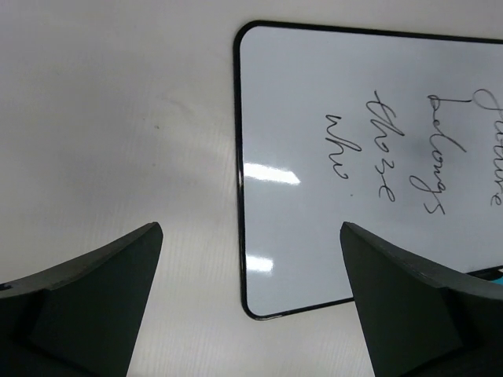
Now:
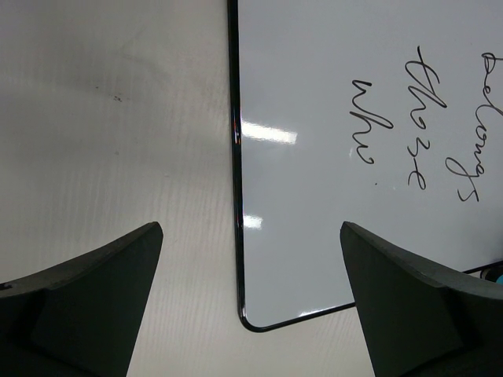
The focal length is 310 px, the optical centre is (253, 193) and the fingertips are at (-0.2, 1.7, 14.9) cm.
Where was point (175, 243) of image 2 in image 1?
[192, 236]
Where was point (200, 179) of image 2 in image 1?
[212, 186]
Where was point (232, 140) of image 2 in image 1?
[236, 155]
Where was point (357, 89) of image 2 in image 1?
[329, 121]
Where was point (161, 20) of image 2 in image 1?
[189, 75]
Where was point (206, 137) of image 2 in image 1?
[217, 154]
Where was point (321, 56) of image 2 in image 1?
[300, 97]
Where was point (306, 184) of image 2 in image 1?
[295, 194]
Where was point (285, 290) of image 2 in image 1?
[282, 283]
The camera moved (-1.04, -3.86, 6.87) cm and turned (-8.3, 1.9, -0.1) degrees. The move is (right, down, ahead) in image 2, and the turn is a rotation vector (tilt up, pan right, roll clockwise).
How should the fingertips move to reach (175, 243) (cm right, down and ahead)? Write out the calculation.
Same point in image 1: (192, 236)
Lens distortion: small
With the camera's turn undone = (192, 236) rotated by (8.3, -1.9, 0.1) degrees = (182, 191)
Disparity in y = 191 - 243 = -52 px
Pixels from centre = 191 - 193 = -2 px
Depth = (focal length * move down - pixels from centre * move ahead) / disparity = (310 * (-3.86) - (-2) * 6.87) / (-52) = (-1196.6 - (-13.74)) / (-52) = -1182.86 / (-52) = 22.7 cm
Right of the camera = (x - centre x) * depth / focal length = (175 - 253) * 22.7 / 310 = -5.7 cm
Down from the camera = (y - centre y) * depth / focal length = (243 - 193) * 22.7 / 310 = 3.7 cm
From the fingertips = (right, down, depth) - fingertips = (-5.7, 3.7, 22.7) - (-0.2, 1.7, 14.9) = (-5.5, 2.0, 7.8) cm
Between the fingers? no
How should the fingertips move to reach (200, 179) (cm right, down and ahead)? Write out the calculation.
Same point in image 1: (212, 186)
Lens distortion: small
With the camera's turn undone = (212, 186) rotated by (8.3, -1.9, 0.1) degrees = (201, 140)
Disparity in y = 140 - 179 = -39 px
Pixels from centre = 140 - 193 = -53 px
Depth = (focal length * move down - pixels from centre * move ahead) / disparity = (310 * (-3.86) - (-53) * 6.87) / (-39) = (-1196.6 - (-364.11)) / (-39) = -832.49 / (-39) = 21.3 cm
Right of the camera = (x - centre x) * depth / focal length = (200 - 253) * 21.3 / 310 = -3.6 cm
Down from the camera = (y - centre y) * depth / focal length = (179 - 193) * 21.3 / 310 = -1.0 cm
From the fingertips = (right, down, depth) - fingertips = (-3.6, -1.0, 21.3) - (-0.2, 1.7, 14.9) = (-3.4, -2.7, 6.4) cm
Between the fingers? no
